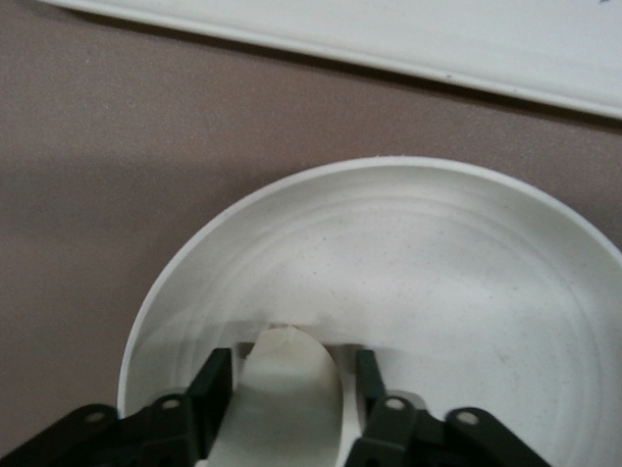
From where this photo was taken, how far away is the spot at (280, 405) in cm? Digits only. 12.8
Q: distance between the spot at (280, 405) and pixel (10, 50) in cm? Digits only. 16.3
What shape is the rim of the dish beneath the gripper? Round
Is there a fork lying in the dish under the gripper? No, there isn't
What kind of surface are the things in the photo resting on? A plain brownish surface
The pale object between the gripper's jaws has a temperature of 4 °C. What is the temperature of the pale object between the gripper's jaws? 4 °C
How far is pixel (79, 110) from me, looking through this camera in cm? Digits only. 15.2
